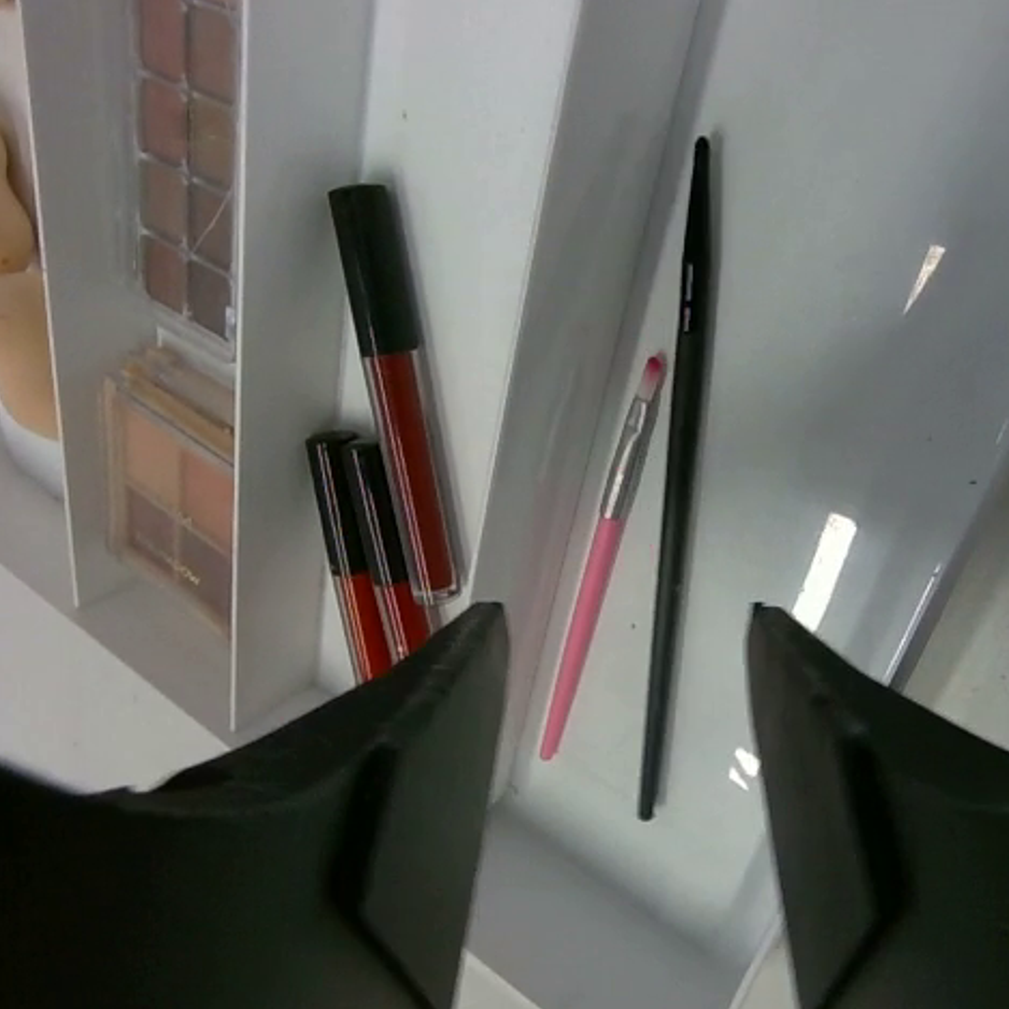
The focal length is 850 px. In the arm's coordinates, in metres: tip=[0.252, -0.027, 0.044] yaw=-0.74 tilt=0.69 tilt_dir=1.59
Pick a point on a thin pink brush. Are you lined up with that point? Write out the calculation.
Thin pink brush: at (620, 487)
Spot straight below the gripper: (724, 541)
Gap right in the picture ≈ -0.025 m
Gap up in the picture ≈ 0.008 m
Picture right, in the arm's axes = (cos(yaw), sin(yaw)) = (cos(-0.74), sin(-0.74)) = (0.738, -0.674)
Picture up, in the arm's axes = (-sin(yaw), cos(yaw)) = (0.674, 0.738)
Move = gap right * picture right + gap up * picture up = -0.025 * (0.738, -0.674) + 0.008 * (0.674, 0.738) = (-0.013, 0.023) m
Goal = tip + move = (0.252, -0.027) + (-0.013, 0.023) = (0.239, -0.004) m
Length of the move = sqrt((-0.013)^2 + 0.023^2) = 0.026 m
Lined up (within 0.02 m)? 0.026 >= 0.02, so no
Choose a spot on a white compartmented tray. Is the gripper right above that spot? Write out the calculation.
White compartmented tray: at (992, 128)
Spot straight below the gripper: (724, 541)
Gap right in the picture ≈ 0.043 m
Gap up in the picture ≈ 0.080 m
Picture right, in the arm's axes = (cos(yaw), sin(yaw)) = (cos(-0.74), sin(-0.74)) = (0.738, -0.674)
Picture up, in the arm's axes = (-sin(yaw), cos(yaw)) = (0.674, 0.738)
Move = gap right * picture right + gap up * picture up = 0.043 * (0.738, -0.674) + 0.080 * (0.674, 0.738) = (0.086, 0.030) m
Goal = tip + move = (0.252, -0.027) + (0.086, 0.030) = (0.338, 0.003) m
Length of the move = sqrt(0.086^2 + 0.030^2) = 0.091 m
Lined up (within 0.02 m)? 0.091 >= 0.02, so no
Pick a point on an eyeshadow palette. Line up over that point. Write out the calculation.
Eyeshadow palette: at (171, 446)
Spot straight below the gripper: (724, 541)
Gap right in the picture ≈ -0.165 m
Gap up in the picture ≈ 0.004 m
Picture right, in the arm's axes = (cos(yaw), sin(yaw)) = (cos(-0.74), sin(-0.74)) = (0.738, -0.674)
Picture up, in the arm's axes = (-sin(yaw), cos(yaw)) = (0.674, 0.738)
Move = gap right * picture right + gap up * picture up = -0.165 * (0.738, -0.674) + 0.004 * (0.674, 0.738) = (-0.119, 0.114) m
Goal = tip + move = (0.252, -0.027) + (-0.119, 0.114) = (0.133, 0.087) m
Length of the move = sqrt((-0.119)^2 + 0.114^2) = 0.165 m
Lined up before the move (within 0.02 m)? 0.165 >= 0.02, so no
